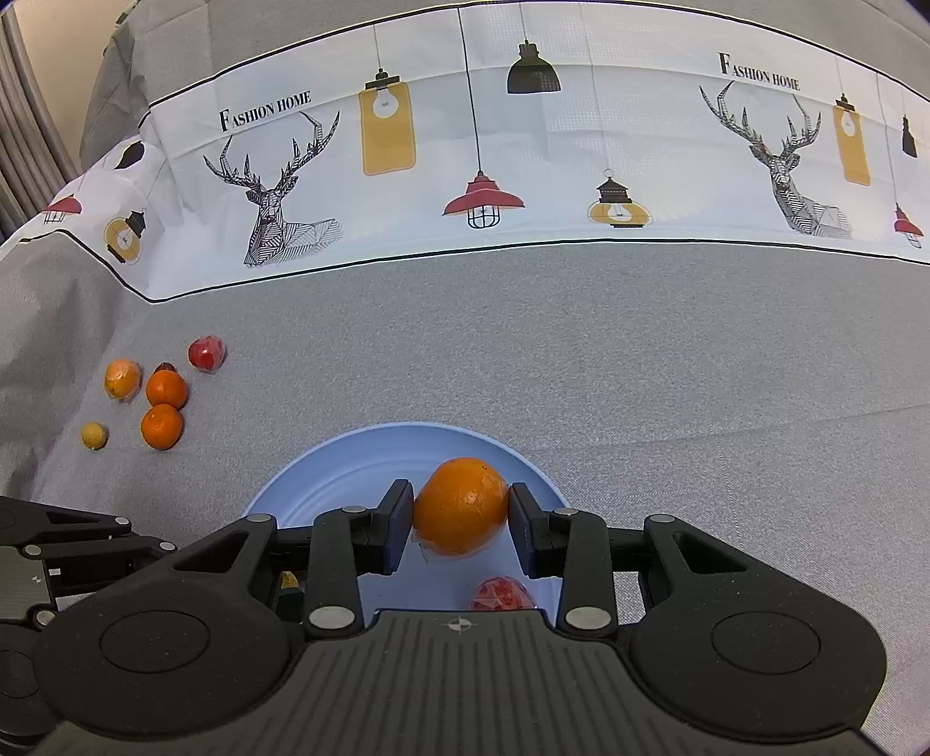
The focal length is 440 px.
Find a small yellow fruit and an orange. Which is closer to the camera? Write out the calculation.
Small yellow fruit: pixel (92, 434), depth ~ 29.4 cm
Orange: pixel (460, 507), depth ~ 13.5 cm
Depths: 13.5 < 29.4
Answer: orange
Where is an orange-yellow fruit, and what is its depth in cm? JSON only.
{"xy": [124, 376], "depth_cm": 32.5}
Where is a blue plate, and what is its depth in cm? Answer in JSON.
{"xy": [353, 468], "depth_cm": 25.2}
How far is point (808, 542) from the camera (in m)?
0.184
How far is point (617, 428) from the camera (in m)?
0.257
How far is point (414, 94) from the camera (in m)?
0.403
